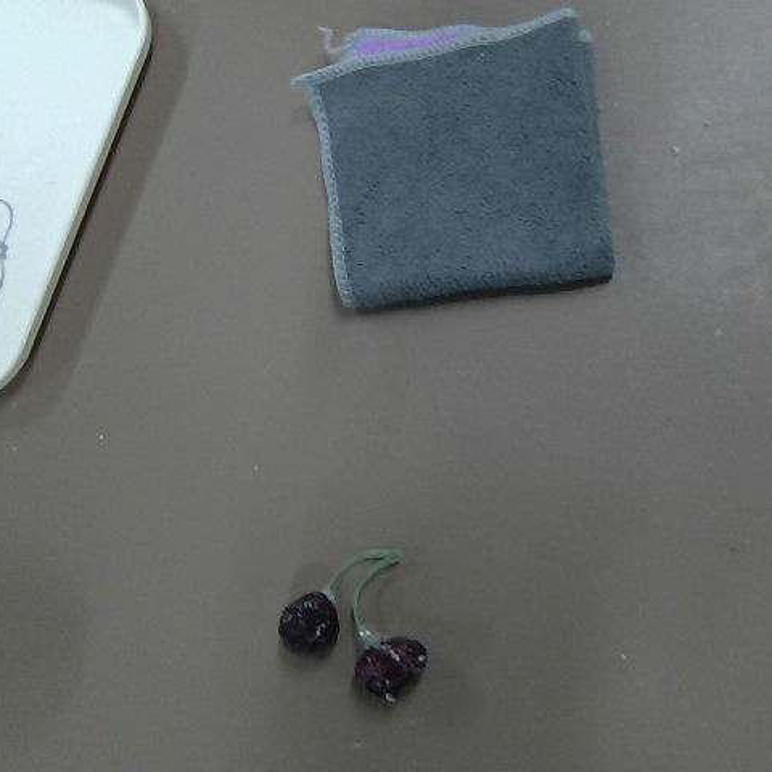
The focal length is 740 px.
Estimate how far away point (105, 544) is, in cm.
32.5
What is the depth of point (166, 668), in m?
0.314
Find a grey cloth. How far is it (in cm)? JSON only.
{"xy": [462, 164], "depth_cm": 32.9}
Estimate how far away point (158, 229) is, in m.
0.348
